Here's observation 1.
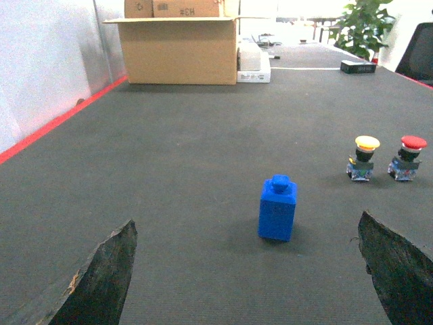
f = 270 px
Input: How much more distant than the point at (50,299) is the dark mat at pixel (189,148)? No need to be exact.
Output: That's about 23 inches.
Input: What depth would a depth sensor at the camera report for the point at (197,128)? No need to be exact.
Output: The camera is 29 inches from the point at (197,128).
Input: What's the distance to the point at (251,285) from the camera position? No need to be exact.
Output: 13 inches or so.
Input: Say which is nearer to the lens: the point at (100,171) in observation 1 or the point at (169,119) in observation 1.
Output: That's the point at (100,171) in observation 1.
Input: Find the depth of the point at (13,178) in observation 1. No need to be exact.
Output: About 21 inches.
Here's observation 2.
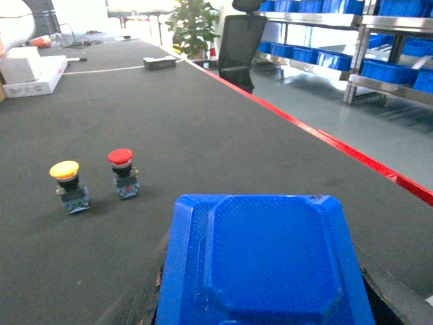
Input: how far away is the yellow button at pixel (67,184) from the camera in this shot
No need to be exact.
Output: Depth: 16 inches.
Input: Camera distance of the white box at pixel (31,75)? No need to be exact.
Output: Roughly 38 inches.
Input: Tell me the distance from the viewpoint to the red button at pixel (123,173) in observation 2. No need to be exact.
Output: Looks like 17 inches.
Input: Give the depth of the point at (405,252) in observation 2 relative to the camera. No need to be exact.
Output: The depth is 15 inches.
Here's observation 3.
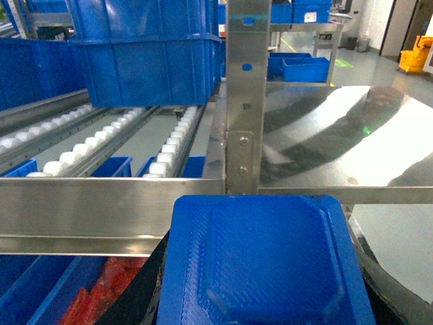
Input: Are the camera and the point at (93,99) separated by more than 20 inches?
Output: yes
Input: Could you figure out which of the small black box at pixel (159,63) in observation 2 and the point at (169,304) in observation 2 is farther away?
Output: The farther one is the small black box at pixel (159,63) in observation 2.
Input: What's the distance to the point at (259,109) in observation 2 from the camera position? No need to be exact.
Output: Its depth is about 33 inches.
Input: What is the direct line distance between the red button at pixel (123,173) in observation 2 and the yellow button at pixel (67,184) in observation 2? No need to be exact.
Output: About 3 inches apart.
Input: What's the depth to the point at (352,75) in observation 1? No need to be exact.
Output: Close to 50 inches.
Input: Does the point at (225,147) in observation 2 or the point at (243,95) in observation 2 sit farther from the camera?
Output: That would be the point at (243,95) in observation 2.
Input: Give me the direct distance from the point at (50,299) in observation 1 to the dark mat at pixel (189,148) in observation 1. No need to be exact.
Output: 23 inches
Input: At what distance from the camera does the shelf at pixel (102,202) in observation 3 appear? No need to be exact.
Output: Maybe 11 inches.
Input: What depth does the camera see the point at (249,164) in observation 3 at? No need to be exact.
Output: That's 15 inches.
